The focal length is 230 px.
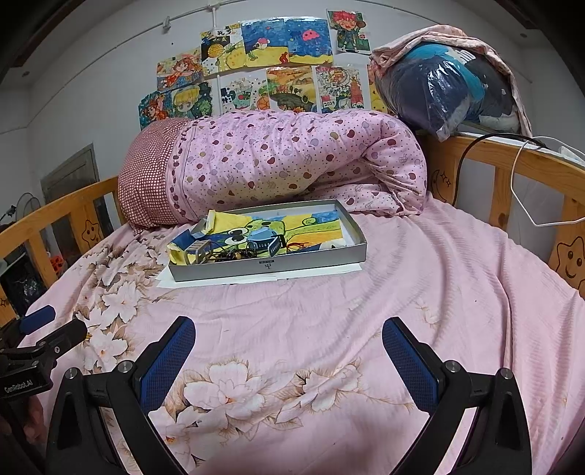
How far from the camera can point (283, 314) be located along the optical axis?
0.921 ft

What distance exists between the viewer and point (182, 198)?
0.551 metres

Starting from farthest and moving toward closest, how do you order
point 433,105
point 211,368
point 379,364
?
point 433,105, point 211,368, point 379,364

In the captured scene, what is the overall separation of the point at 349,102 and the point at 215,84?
0.773 metres

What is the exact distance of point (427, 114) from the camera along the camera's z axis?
38.9cm

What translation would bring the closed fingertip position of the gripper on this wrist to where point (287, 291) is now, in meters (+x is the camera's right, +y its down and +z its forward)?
(-0.003, 0.017, 0.192)

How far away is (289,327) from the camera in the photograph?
0.850ft

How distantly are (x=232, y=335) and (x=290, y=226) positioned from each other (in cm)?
31.5

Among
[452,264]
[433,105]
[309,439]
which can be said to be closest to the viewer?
[309,439]

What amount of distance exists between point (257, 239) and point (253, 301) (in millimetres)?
123

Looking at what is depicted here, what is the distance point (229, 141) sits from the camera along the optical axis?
54.1 cm

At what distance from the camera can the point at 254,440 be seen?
137 mm

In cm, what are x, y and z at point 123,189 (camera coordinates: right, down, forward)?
(-53.3, -21.2, 56.0)

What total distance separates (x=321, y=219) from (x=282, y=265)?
8.37 inches

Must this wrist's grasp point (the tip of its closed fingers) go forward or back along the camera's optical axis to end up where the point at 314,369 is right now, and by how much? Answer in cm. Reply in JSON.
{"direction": "forward", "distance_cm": 7.2}

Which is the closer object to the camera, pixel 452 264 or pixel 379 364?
pixel 379 364

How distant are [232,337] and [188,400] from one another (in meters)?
0.097

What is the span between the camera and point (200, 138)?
564 millimetres

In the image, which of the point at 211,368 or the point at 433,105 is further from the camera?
the point at 433,105

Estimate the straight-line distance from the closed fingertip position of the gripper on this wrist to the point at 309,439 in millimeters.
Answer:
114

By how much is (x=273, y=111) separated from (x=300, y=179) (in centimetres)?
32.3

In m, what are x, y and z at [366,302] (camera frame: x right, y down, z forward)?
(0.098, 0.060, 0.269)

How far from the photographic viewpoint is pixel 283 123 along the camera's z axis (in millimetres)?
541

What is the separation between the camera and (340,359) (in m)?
0.204

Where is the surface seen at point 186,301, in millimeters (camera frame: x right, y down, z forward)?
(-160, 73, 321)

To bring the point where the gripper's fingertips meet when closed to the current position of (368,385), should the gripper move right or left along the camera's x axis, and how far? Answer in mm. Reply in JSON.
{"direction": "right", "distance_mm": 72}
